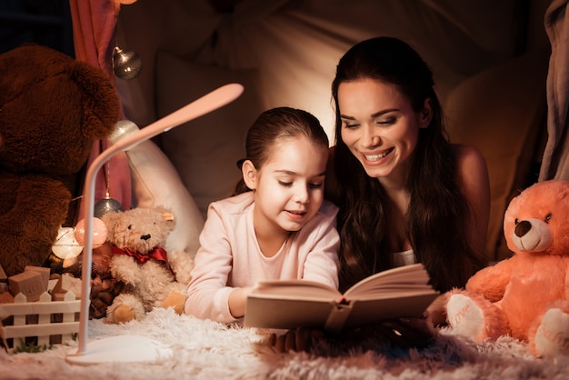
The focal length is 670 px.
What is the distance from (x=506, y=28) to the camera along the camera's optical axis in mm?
2451

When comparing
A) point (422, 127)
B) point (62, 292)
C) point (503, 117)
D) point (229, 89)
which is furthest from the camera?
point (503, 117)

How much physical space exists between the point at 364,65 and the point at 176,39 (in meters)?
0.98

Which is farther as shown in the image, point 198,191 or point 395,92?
point 198,191

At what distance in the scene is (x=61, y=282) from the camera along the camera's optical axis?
1481mm

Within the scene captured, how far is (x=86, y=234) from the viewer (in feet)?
4.00

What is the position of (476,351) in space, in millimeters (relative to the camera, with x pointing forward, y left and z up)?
(1303, -373, -313)

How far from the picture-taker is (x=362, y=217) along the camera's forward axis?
1810 mm

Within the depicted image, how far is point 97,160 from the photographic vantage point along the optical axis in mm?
1203

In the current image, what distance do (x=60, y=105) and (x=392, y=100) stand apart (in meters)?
0.83

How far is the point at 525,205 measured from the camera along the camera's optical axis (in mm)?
1488

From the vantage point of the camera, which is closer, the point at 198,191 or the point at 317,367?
the point at 317,367

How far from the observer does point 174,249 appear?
1.90 metres

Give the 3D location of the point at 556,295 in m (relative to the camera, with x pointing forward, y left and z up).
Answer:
(1.42, -0.57, -0.22)

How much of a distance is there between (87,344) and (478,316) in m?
0.82

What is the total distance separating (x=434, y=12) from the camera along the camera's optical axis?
244 centimetres

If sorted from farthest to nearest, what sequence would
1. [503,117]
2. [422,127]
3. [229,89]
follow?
[503,117] → [422,127] → [229,89]

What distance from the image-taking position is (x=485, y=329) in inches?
56.8

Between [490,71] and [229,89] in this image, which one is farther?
[490,71]

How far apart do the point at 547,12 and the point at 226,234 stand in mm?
1075

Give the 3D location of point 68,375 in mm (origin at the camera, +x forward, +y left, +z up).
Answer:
(1153, 371, -318)

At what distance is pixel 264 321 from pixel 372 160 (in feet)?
2.19

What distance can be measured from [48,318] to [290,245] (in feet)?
2.00
